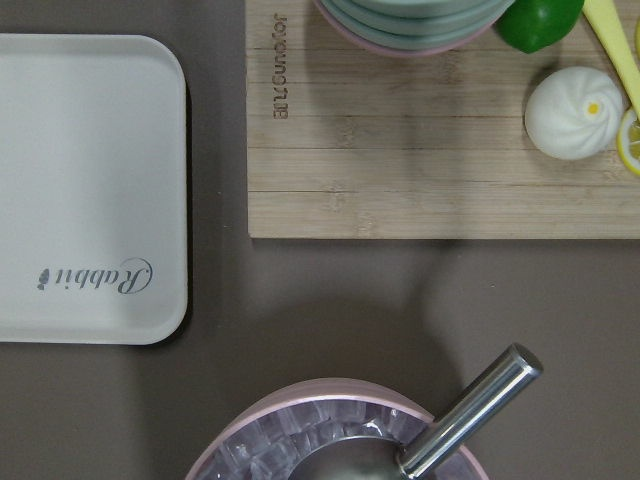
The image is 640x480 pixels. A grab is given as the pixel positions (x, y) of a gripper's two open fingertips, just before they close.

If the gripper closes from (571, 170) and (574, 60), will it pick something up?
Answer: Yes

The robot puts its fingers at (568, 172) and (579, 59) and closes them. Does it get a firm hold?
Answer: Yes

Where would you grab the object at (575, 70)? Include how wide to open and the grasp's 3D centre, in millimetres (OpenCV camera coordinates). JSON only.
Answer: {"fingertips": [[506, 109], [622, 123]], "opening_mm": 80, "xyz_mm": [165, -83, 313]}

